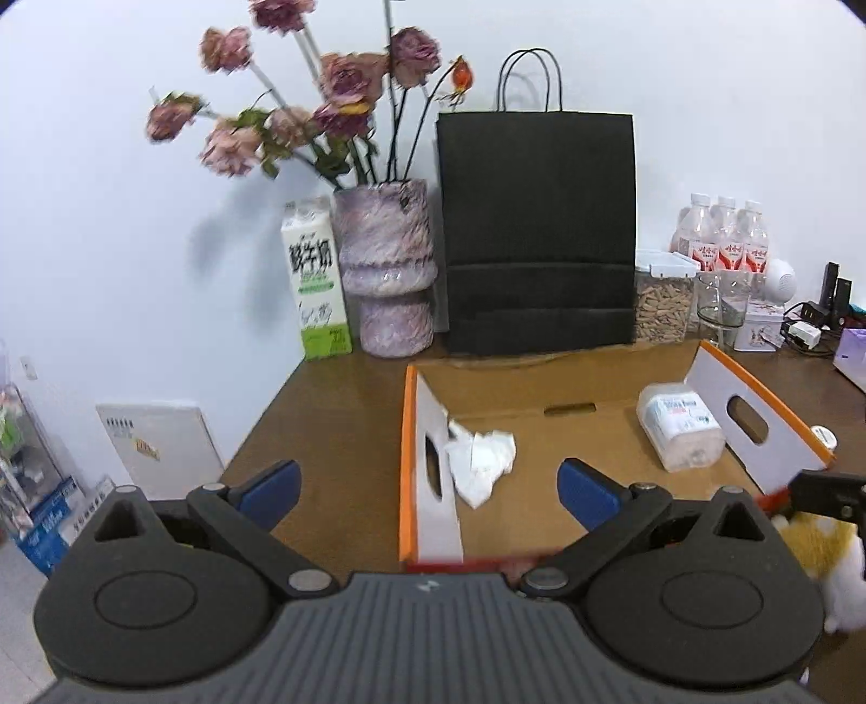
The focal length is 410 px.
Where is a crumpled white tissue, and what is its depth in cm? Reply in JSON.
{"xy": [481, 459], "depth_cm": 32.7}
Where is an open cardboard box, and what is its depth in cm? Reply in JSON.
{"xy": [591, 380], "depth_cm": 39.6}
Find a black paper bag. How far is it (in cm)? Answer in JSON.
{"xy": [536, 233], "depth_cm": 48.0}
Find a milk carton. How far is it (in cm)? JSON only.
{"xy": [318, 293], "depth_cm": 55.5}
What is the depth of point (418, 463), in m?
0.272
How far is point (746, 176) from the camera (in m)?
0.479
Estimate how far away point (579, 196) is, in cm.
45.0
